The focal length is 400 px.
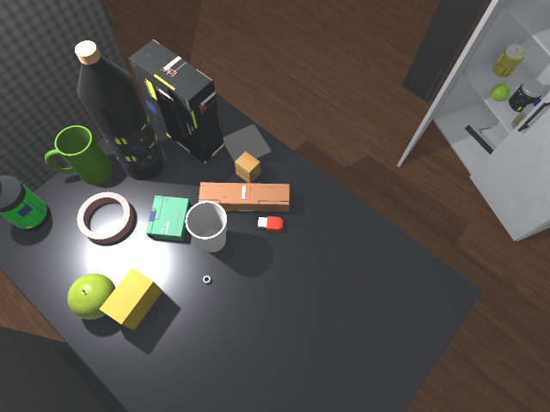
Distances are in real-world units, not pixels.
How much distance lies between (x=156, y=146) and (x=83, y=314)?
33.1 centimetres

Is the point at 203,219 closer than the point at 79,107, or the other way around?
the point at 203,219

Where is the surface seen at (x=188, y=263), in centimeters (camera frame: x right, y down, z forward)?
(-16.3, 11.0, 76.4)

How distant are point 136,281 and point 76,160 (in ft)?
0.849

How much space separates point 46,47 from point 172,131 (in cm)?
46.9

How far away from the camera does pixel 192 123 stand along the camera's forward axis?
731 millimetres

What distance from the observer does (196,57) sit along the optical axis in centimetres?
205.5

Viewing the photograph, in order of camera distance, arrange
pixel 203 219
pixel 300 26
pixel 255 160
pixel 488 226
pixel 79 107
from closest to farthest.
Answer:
1. pixel 203 219
2. pixel 255 160
3. pixel 79 107
4. pixel 488 226
5. pixel 300 26

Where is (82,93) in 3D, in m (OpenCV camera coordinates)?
(-0.294, -0.172, 0.619)

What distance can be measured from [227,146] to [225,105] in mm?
113

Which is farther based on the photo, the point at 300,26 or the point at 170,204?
the point at 300,26

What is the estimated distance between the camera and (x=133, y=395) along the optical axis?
0.667 meters

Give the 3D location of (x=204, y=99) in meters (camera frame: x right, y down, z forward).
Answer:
(-0.124, -0.186, 0.706)

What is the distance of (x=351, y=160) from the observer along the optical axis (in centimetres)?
181.8

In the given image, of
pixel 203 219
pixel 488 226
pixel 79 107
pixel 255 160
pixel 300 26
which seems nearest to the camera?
pixel 203 219

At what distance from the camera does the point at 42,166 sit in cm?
124.7

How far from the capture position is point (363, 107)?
194.5 cm

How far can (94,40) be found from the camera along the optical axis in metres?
1.110

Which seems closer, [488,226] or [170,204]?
[170,204]

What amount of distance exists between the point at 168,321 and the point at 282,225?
0.897 ft

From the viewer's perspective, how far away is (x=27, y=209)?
0.728 metres

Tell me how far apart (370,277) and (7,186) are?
2.165ft

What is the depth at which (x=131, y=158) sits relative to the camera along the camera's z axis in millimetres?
758
